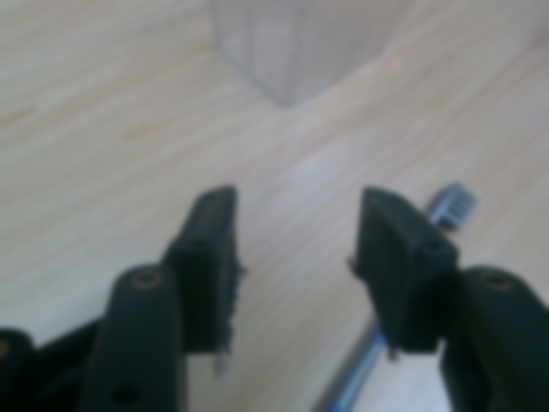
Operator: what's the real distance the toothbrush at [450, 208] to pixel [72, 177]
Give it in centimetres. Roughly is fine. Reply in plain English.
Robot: Straight line: 21 cm.
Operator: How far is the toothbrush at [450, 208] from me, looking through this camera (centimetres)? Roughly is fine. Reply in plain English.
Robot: Its depth is about 20 cm.
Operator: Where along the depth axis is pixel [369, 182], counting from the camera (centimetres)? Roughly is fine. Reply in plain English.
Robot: 22 cm, roughly.
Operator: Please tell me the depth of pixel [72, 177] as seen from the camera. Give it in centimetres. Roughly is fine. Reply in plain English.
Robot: 20 cm.
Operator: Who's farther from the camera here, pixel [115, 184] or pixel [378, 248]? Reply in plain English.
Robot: It would be pixel [115, 184].
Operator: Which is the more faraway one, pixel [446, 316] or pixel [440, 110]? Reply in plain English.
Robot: I'd go with pixel [440, 110].
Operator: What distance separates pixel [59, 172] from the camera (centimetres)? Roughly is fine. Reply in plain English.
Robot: Close to 20 cm.
